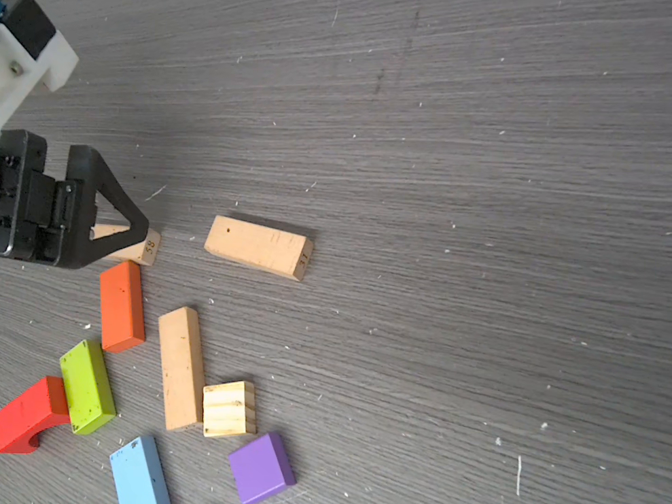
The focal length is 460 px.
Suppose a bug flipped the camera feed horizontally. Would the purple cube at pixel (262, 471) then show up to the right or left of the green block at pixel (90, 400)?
left
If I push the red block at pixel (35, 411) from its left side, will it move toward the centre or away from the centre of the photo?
toward the centre
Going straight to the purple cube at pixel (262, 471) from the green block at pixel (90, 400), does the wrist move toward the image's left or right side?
right
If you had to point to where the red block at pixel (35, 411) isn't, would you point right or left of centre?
right
